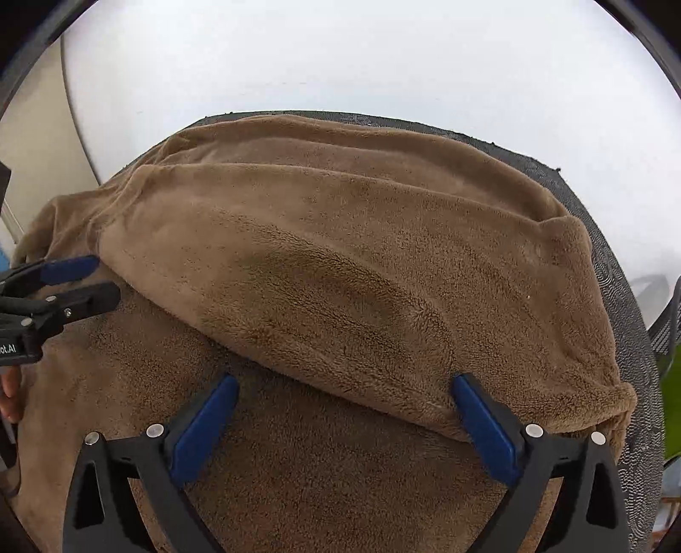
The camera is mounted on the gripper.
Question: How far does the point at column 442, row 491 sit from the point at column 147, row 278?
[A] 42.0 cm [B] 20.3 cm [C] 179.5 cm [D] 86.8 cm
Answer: B

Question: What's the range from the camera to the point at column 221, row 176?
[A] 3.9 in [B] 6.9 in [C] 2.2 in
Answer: B

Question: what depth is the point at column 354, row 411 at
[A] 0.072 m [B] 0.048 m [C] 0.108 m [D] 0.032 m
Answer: C

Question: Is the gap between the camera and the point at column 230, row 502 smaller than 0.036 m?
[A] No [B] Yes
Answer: A

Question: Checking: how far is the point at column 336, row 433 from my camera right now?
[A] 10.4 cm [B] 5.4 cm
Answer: A

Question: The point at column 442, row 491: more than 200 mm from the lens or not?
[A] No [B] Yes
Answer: A

